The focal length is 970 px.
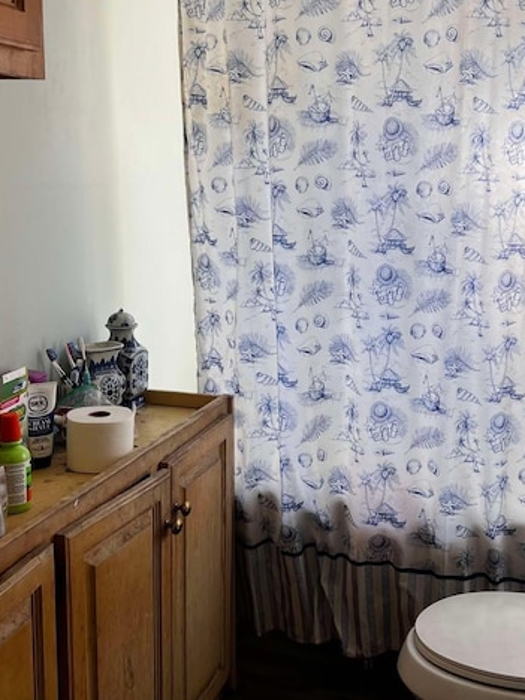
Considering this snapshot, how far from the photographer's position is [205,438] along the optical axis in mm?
2177

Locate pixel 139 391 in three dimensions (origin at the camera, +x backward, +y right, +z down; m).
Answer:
(-2.24, -0.28, 0.09)

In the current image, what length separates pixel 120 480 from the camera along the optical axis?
1.82 metres

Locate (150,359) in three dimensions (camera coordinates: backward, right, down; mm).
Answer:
(-2553, -292, 25)

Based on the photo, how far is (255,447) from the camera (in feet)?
8.19

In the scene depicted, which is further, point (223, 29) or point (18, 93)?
point (223, 29)

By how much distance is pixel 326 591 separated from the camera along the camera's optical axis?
253 cm

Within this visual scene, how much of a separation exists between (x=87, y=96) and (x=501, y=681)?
4.94ft

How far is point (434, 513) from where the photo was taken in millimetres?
2387

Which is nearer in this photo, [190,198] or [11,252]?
[11,252]

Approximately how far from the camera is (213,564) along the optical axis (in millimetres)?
2252

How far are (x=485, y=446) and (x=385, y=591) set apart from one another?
19.1 inches

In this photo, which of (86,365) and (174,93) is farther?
(174,93)

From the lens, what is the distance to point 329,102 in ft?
7.38

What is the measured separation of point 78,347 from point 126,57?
73cm

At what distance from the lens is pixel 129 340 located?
224cm

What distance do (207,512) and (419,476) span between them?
0.54 m

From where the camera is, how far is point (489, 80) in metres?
2.14

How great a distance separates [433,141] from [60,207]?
85 cm

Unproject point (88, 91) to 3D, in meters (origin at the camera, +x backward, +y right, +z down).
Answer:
(-2.19, -0.39, -0.58)

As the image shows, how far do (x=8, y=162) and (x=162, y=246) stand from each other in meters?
0.70
